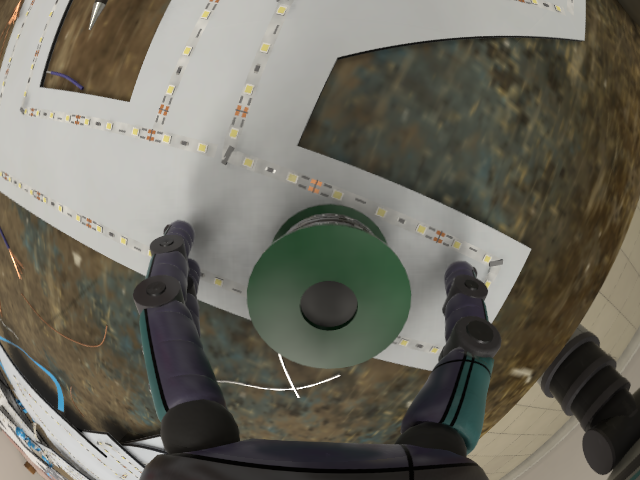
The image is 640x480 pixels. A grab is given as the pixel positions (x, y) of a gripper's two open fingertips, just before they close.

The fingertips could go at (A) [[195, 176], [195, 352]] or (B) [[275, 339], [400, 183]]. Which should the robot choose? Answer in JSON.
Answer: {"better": "B", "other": "misses"}

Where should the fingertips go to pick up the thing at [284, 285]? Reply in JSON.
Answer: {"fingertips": [[235, 266], [418, 265]]}

